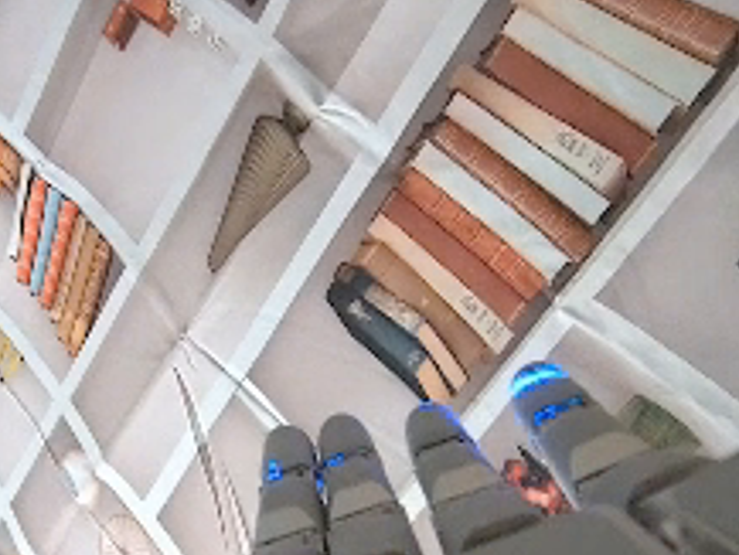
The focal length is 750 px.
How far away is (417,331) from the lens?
541 mm

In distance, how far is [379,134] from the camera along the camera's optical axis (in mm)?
557

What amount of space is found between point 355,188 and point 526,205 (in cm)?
11.7

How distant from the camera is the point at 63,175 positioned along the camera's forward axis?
0.695 m

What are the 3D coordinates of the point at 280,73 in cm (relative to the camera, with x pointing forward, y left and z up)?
(60.5, 7.4, 14.4)

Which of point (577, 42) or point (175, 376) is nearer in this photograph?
point (577, 42)

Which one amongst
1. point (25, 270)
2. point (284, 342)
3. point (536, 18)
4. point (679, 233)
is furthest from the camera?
point (25, 270)

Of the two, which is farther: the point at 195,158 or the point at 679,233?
the point at 195,158

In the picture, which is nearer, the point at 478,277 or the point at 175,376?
the point at 478,277

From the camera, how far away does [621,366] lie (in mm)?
486

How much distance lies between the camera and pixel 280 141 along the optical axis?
0.593 meters

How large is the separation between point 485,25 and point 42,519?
554 mm

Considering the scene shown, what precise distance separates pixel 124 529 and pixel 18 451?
161 mm

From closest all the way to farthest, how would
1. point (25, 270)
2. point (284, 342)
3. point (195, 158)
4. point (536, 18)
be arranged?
point (536, 18) < point (284, 342) < point (195, 158) < point (25, 270)

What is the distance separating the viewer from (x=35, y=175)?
702 millimetres

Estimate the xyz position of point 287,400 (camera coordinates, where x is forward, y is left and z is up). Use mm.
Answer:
(580, 65, -87)

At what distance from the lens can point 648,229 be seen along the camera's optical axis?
1.561 ft

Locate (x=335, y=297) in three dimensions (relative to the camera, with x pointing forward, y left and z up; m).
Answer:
(0.568, 0.029, -0.014)

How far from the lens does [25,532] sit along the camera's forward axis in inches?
27.42

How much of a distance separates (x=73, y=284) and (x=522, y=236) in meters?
0.418

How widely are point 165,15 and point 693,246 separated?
1.438 ft

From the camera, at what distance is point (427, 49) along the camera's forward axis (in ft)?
1.784

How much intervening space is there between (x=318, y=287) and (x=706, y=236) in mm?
238
